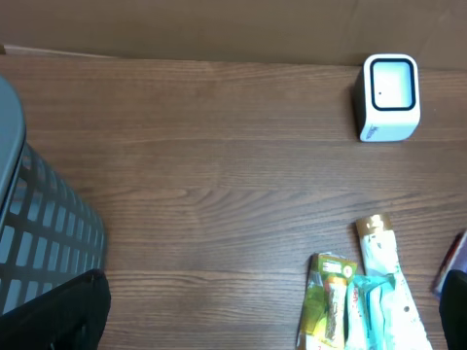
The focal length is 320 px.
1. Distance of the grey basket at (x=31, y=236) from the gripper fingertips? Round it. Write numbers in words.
twenty-six centimetres
